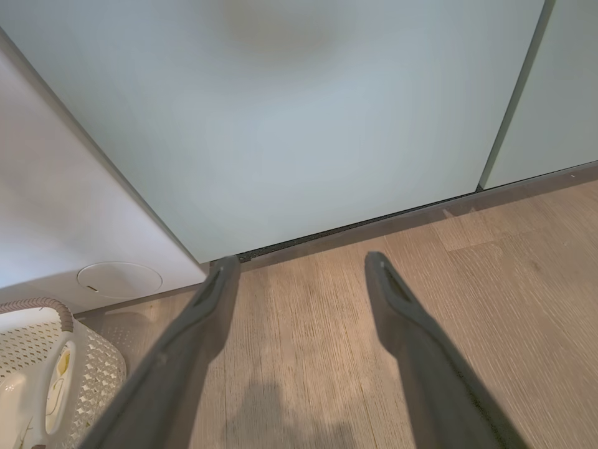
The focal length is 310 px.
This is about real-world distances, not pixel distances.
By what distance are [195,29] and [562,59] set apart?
1.140 ft

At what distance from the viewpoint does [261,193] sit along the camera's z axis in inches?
14.19

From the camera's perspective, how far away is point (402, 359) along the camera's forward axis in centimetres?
7.8

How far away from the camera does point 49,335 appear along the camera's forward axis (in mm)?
435

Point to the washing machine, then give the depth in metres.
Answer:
(30, 187), 0.294 metres

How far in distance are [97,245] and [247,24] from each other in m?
0.317

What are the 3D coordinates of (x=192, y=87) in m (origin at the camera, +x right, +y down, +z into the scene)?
(-0.087, -0.112, 0.250)

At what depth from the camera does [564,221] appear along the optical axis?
0.482 m

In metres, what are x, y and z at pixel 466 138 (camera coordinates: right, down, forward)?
(0.198, -0.101, 0.353)

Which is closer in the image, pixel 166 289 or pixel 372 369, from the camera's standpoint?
pixel 372 369

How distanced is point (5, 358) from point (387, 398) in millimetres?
580

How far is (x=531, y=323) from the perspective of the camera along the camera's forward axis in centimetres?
40.0

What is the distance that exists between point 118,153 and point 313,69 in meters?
0.194

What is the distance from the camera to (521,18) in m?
0.253

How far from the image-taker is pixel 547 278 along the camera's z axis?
0.432m

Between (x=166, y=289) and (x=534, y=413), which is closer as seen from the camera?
(x=534, y=413)

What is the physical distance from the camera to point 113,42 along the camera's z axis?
0.701ft

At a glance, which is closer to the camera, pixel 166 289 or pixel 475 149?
pixel 475 149
